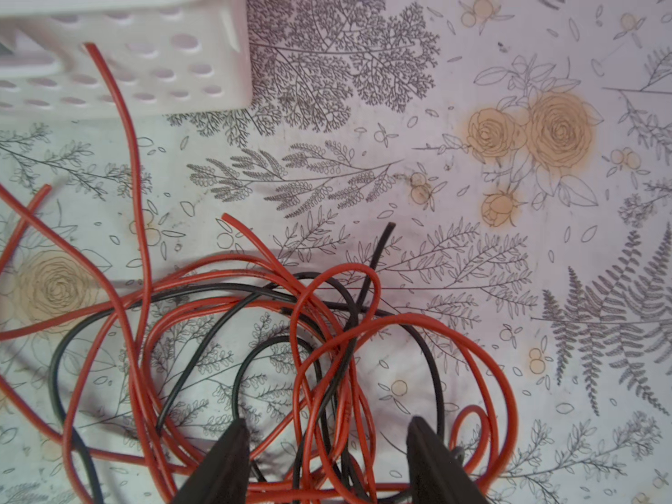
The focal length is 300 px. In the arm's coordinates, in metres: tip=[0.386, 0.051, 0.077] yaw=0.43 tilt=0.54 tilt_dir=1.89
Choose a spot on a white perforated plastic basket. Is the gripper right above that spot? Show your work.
White perforated plastic basket: pixel (175, 48)
Where the gripper would land: (319, 396)
Offset right in the image ≈ -0.053 m
Offset up in the image ≈ 0.123 m
Image right, in the arm's axes = (cos(yaw), sin(yaw)) = (cos(0.43), sin(0.43)) = (0.909, 0.417)
Image up, in the arm's axes = (-sin(yaw), cos(yaw)) = (-0.417, 0.909)
Move = offset right × image right + offset up × image up = -0.053 × (0.909, 0.417) + 0.123 × (-0.417, 0.909) = (-0.099, 0.090) m
New position = tip + move = (0.386, 0.051) + (-0.099, 0.090) = (0.287, 0.141) m
Distance to move = √((-0.099)² + 0.090²) = 0.134 m
Lined up (within 0.02 m)? 0.134 ≥ 0.02, so no
